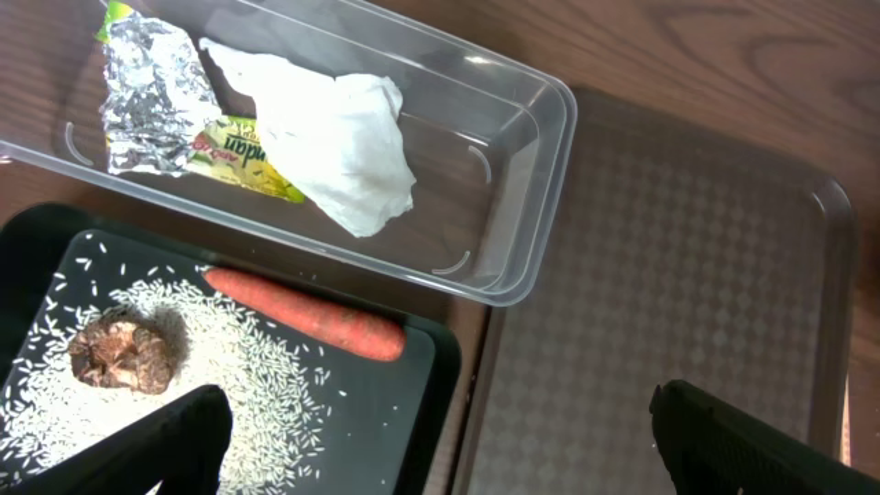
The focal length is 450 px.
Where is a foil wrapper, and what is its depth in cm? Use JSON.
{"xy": [151, 90], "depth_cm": 28.1}
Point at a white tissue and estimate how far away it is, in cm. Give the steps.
Position in the image: (337, 138)
Edge pixels: (265, 150), (388, 78)
Apparent size = √((388 - 265)² + (150 - 78)²) = 143 px
Physical size ≈ 9.4 cm
Depth = focal length · physical size / apparent size = 450 · 9.4 / 143 = 29.6 cm
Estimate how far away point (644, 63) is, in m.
0.377
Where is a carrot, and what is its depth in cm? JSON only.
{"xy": [310, 315], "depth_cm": 28.3}
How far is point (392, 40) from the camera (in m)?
0.256
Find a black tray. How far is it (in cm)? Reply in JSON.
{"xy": [411, 411], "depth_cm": 30.9}
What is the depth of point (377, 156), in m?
0.296
